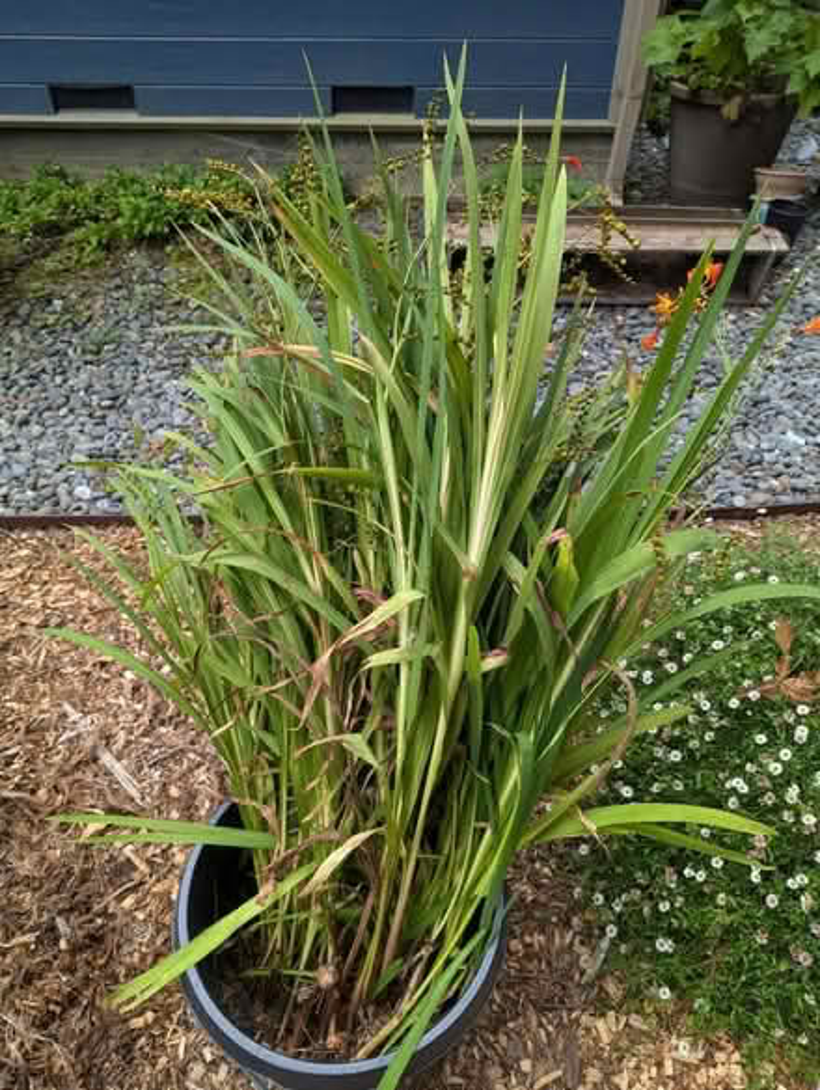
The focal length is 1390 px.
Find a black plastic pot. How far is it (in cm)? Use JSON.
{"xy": [722, 146], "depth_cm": 364.1}
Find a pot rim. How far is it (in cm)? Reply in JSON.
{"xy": [287, 1062], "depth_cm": 184.6}
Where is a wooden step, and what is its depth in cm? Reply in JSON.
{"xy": [658, 250], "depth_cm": 336.7}
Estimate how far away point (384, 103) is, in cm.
373.6
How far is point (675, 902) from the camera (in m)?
2.125
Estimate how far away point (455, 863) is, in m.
1.923
